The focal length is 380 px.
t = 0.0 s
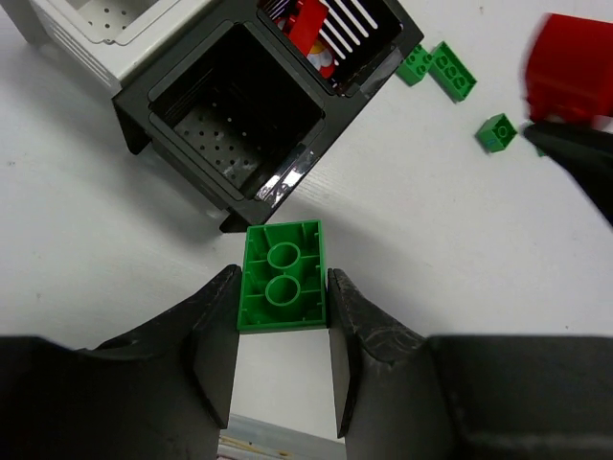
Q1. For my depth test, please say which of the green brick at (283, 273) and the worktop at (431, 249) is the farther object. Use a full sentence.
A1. Checking the green brick at (283, 273) against the worktop at (431, 249), the farther from the camera turns out to be the worktop.

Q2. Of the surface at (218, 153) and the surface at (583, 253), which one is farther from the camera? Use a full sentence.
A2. Between the surface at (583, 253) and the surface at (218, 153), the one lying at greater depth is the surface at (583, 253).

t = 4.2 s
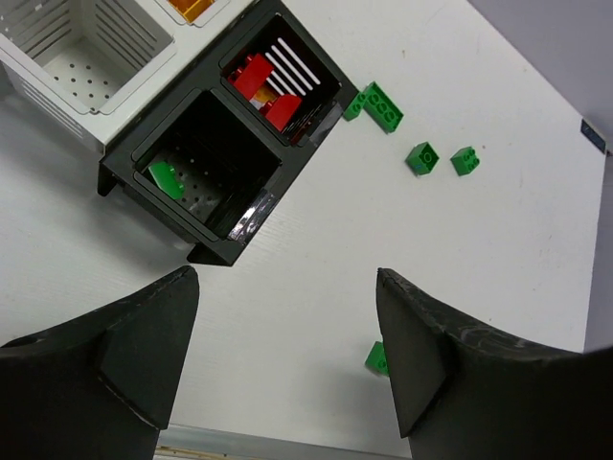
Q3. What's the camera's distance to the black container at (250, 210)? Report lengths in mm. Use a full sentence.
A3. The estimated depth of the black container at (250, 210) from the camera is 271 millimeters.

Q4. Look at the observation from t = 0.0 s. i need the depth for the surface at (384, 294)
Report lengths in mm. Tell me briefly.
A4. The surface at (384, 294) sits 405 millimeters from the camera.

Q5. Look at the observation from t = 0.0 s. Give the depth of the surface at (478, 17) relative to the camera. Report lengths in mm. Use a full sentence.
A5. The surface at (478, 17) has a depth from the camera of 456 millimeters.

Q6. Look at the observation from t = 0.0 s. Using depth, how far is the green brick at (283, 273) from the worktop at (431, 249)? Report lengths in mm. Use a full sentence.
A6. The green brick at (283, 273) and the worktop at (431, 249) sit about 324 millimeters from each other.

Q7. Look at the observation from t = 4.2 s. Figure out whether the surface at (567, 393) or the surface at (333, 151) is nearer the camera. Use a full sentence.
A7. The surface at (333, 151) and the surface at (567, 393) differ in depth, and the closer of them is the surface at (567, 393).

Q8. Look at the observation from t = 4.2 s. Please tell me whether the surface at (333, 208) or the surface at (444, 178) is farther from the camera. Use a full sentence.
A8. Comparing the surface at (444, 178) and the surface at (333, 208), the more distant object is the surface at (444, 178).

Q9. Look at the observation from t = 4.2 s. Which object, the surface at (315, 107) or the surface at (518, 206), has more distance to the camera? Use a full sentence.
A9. Comparing how far the surface at (315, 107) and the surface at (518, 206) are from the camera, the farther is the surface at (518, 206).

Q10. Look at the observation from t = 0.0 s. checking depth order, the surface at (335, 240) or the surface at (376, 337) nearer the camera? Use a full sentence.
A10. Of the surface at (335, 240) and the surface at (376, 337), the lower depth value goes to the surface at (376, 337).

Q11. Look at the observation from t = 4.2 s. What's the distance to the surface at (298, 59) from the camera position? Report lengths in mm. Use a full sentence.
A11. The estimated depth of the surface at (298, 59) from the camera is 319 millimeters.

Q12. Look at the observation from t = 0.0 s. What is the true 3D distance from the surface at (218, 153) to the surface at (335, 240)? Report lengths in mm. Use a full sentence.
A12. As the crow flies, the surface at (218, 153) to the surface at (335, 240) is 146 millimeters.

